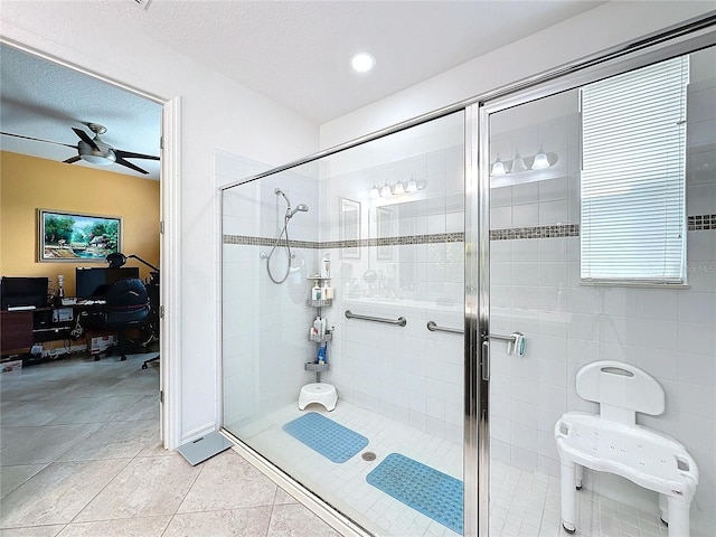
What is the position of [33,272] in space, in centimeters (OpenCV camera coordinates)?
(-398, 5, 373)

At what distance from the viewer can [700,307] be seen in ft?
4.24

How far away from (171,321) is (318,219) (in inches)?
51.0

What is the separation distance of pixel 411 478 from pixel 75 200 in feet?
16.6

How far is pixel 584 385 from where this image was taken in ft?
5.00

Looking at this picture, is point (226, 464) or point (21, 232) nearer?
point (226, 464)

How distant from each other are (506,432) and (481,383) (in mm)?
825

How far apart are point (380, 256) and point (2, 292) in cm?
427

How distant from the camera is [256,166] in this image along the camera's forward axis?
239 centimetres

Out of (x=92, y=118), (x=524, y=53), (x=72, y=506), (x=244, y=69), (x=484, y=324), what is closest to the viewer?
(x=484, y=324)

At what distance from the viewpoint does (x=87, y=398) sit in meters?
2.62

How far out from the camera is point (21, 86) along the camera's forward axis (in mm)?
2348

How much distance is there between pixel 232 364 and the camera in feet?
7.25

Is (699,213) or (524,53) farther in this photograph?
(524,53)

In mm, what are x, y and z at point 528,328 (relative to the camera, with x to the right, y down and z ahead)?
(945, 331, 1688)

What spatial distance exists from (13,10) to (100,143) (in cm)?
191

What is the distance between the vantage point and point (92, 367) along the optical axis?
343 cm

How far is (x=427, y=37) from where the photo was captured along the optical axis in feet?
5.86

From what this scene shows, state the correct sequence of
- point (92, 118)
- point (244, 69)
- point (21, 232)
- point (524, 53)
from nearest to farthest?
point (524, 53) → point (244, 69) → point (92, 118) → point (21, 232)

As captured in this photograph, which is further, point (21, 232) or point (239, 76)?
point (21, 232)

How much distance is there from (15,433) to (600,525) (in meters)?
3.46

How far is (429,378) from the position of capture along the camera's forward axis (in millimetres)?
1991

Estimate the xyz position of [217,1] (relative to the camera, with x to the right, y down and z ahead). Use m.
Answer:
(-0.72, -1.37, 1.56)
